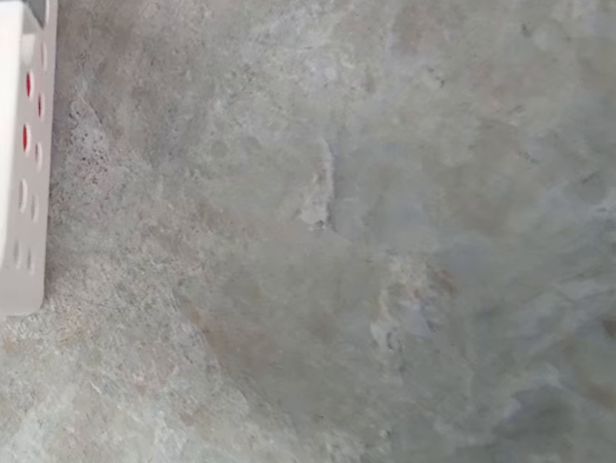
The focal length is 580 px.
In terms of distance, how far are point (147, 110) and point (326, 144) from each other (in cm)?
5.7

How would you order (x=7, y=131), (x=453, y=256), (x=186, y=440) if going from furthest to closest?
(x=453, y=256) → (x=186, y=440) → (x=7, y=131)

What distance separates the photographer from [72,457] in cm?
17.1

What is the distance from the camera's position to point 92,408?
175 millimetres

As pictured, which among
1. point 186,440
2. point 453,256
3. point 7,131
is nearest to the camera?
point 7,131

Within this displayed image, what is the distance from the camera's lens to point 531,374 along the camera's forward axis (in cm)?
19.6

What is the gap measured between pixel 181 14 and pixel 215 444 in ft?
0.428

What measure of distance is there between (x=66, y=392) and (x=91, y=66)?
103mm

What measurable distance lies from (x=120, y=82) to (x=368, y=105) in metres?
0.078

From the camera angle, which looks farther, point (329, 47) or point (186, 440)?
point (329, 47)

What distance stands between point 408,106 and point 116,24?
0.311 ft

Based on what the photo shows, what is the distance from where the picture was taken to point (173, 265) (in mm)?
186

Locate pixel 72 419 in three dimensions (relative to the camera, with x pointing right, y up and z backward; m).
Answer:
(-0.072, -0.056, -0.173)

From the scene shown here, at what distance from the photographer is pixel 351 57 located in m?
0.204

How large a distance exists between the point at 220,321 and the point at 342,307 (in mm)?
36

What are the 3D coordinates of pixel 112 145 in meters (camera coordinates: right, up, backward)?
(-0.063, 0.027, -0.189)

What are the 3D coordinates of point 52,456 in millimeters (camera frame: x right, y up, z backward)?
(-78, -67, -170)

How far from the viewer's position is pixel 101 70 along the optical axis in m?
0.192

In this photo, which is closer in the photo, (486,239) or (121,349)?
(121,349)

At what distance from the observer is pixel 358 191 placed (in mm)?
198

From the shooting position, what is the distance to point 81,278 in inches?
7.10

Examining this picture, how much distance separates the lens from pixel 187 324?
184mm
